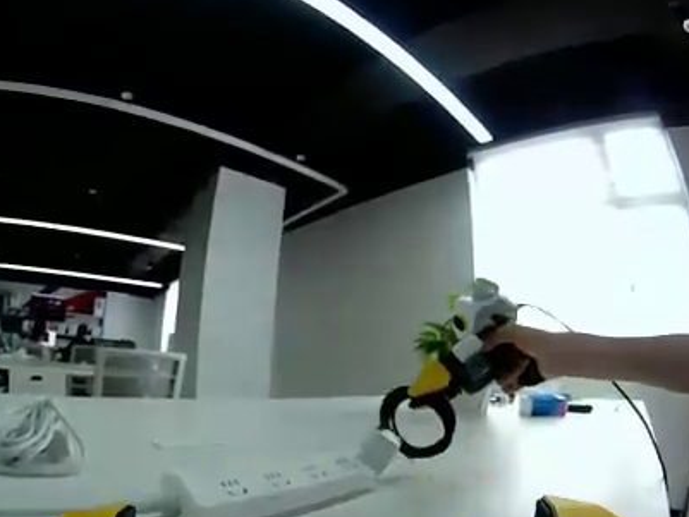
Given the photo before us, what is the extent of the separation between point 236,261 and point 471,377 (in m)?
2.90

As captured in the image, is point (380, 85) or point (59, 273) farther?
point (59, 273)

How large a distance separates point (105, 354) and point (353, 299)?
7.418ft

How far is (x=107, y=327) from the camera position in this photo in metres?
4.16

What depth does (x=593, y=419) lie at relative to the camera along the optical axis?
29.58 inches

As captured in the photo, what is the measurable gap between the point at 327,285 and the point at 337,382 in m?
0.94

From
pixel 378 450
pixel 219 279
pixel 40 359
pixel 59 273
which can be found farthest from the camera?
pixel 59 273

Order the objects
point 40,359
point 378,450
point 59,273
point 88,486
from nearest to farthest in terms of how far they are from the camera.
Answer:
point 88,486 < point 378,450 < point 40,359 < point 59,273

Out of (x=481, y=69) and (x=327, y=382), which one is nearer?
(x=481, y=69)

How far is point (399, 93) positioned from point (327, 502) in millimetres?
2643

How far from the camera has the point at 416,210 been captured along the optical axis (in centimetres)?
305.5

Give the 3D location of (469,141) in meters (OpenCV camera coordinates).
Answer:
(1.040, -1.023, 2.839)

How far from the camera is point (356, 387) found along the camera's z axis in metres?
2.99

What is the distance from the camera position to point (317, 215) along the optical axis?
3.92 m

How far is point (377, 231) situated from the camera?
3.30m

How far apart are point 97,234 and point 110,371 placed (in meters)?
3.91

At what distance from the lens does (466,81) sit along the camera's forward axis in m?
2.24

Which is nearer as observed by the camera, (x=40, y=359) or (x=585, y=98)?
(x=40, y=359)

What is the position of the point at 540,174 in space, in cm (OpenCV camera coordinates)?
(144.8, -70.0, 240.5)

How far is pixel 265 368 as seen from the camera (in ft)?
10.10

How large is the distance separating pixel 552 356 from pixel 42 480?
579 mm

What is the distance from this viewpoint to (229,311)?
9.653ft

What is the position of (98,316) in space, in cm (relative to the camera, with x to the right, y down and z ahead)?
(-347.0, 64.9, 425.4)
